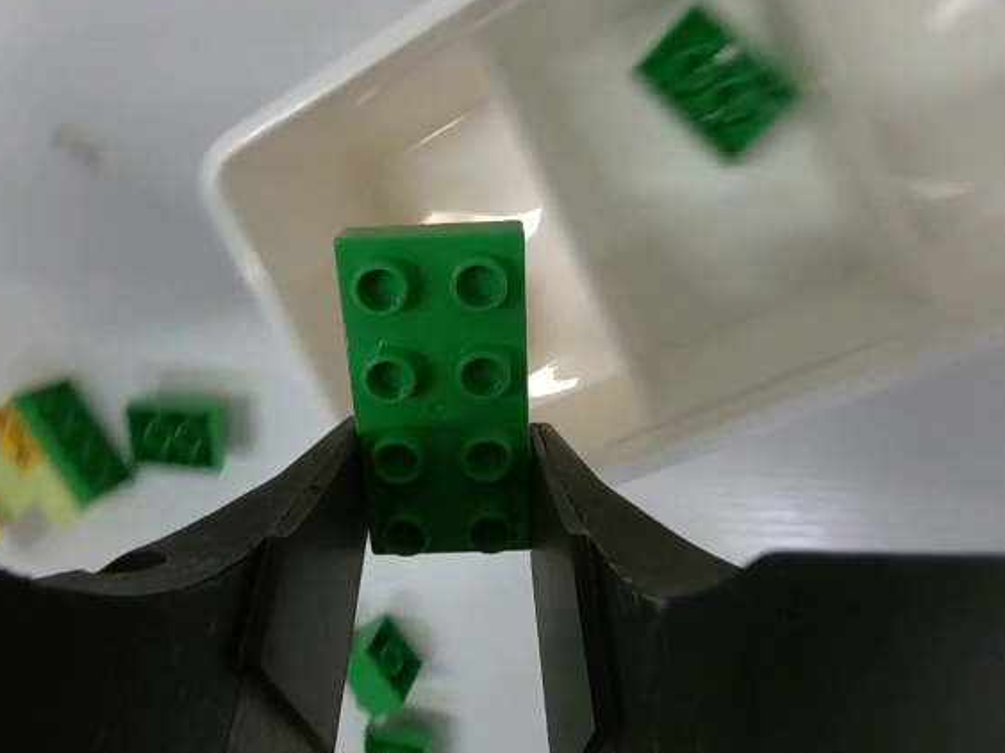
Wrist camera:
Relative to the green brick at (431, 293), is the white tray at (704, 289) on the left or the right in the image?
right
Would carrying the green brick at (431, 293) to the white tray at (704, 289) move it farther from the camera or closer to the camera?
farther
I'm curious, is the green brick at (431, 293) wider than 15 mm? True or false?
true
